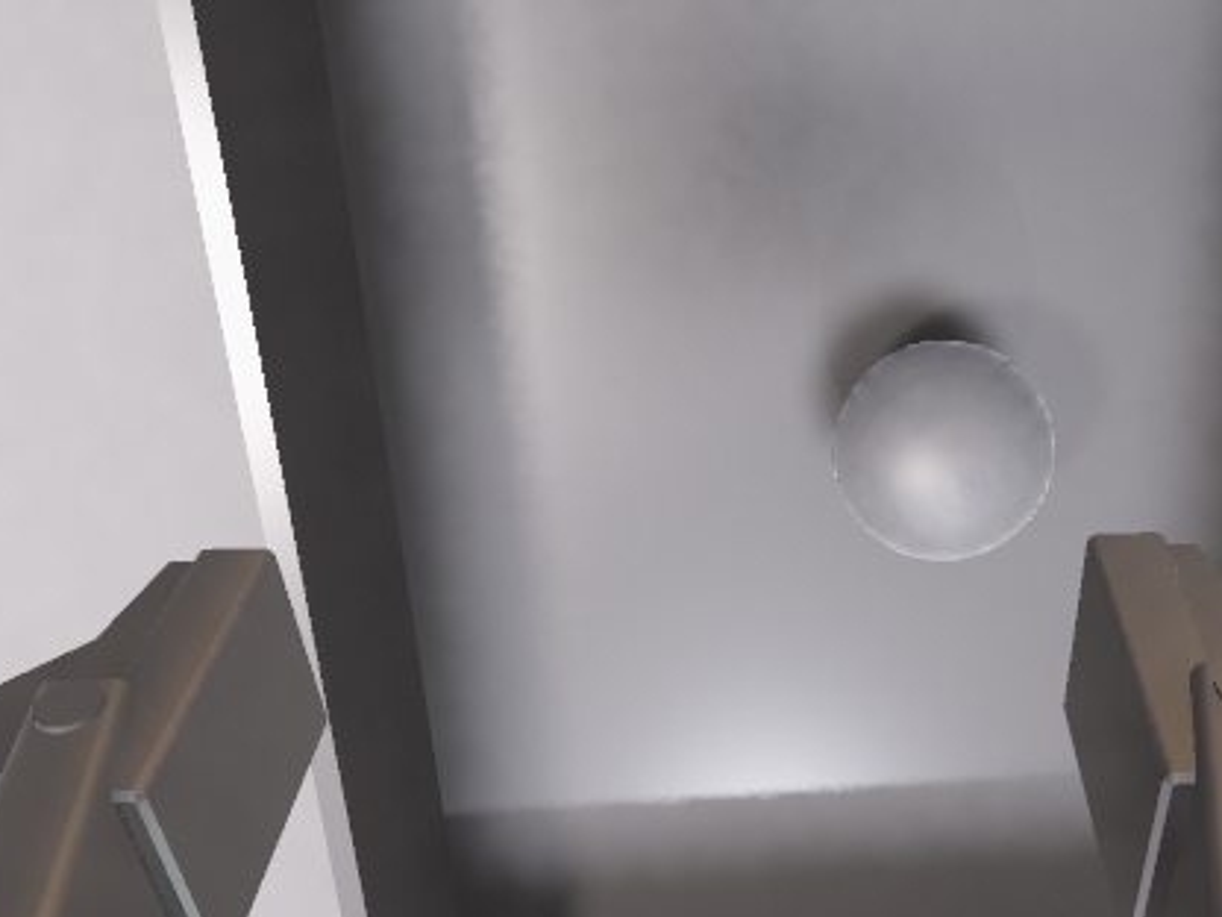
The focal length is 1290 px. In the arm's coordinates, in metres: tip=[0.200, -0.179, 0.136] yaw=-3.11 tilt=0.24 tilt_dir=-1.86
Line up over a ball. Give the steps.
Ball: at (944, 451)
Where the gripper would land: (689, 283)
Error right in the picture ≈ 0.041 m
Error up in the picture ≈ -0.021 m
Picture right, in the arm's axes = (cos(yaw), sin(yaw)) = (cos(-3.11), sin(-3.11)) = (-1.000, -0.032)
Picture up, in the arm's axes = (-sin(yaw), cos(yaw)) = (0.032, -1.000)
Move = error right × picture right + error up × picture up = 0.041 × (-1.000, -0.032) + (-0.021) × (0.032, -1.000) = (-0.042, 0.020) m
Target = tip + move = (0.200, -0.179) + (-0.042, 0.020) = (0.158, -0.159) m
Distance to move = √((-0.042)² + 0.020²) = 0.047 m
Lined up already (within 0.02 m)? 0.047 ≥ 0.02, so no
